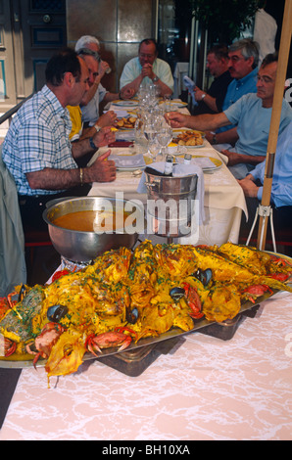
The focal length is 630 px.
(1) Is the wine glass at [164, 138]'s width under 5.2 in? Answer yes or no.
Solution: Yes
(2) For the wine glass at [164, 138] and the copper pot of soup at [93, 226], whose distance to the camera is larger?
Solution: wine glass
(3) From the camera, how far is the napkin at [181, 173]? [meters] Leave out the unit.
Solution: 2.419
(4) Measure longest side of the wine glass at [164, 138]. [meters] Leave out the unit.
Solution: 0.176
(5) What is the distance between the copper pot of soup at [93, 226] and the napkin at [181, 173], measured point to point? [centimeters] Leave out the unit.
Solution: 40.0
